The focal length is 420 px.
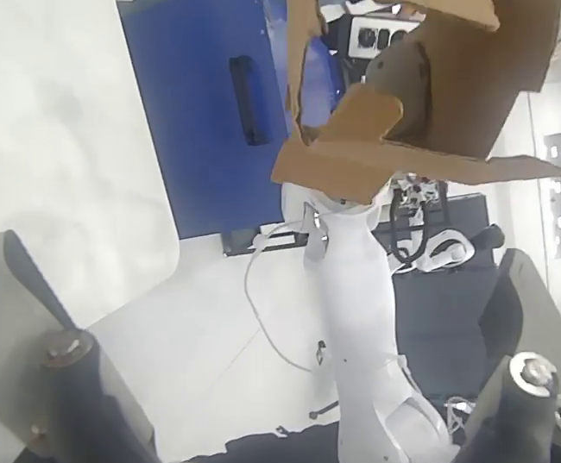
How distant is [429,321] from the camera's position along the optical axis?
4046 millimetres

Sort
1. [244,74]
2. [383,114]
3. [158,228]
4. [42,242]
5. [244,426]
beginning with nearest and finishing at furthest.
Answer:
[383,114] < [42,242] < [158,228] < [244,74] < [244,426]

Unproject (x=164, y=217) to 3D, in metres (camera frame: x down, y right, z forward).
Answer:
(-0.019, -0.160, 0.579)

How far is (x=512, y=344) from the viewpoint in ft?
0.295

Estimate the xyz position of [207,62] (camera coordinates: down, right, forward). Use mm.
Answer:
(-278, -119, 681)

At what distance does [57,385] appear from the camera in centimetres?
7.3

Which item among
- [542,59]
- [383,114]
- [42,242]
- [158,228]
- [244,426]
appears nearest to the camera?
[542,59]

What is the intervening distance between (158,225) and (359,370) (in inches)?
12.75

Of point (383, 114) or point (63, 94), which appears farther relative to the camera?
point (63, 94)

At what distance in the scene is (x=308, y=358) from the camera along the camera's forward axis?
2.976 m

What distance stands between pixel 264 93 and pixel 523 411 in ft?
2.135

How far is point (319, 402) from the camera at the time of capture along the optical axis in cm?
303.5

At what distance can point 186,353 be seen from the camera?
67.30 inches

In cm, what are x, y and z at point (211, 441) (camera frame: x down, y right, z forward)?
(88.8, -29.4, 173.8)

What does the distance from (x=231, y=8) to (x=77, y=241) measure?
45.1 centimetres

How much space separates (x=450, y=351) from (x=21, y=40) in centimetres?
449.4

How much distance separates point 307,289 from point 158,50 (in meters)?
2.697

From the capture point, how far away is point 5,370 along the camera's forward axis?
0.074 meters

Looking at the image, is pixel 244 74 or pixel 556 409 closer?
pixel 556 409

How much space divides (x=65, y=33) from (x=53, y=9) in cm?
2.5

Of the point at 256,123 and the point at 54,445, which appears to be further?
the point at 256,123

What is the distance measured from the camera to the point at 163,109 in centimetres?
71.7

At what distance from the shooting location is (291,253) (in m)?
3.077
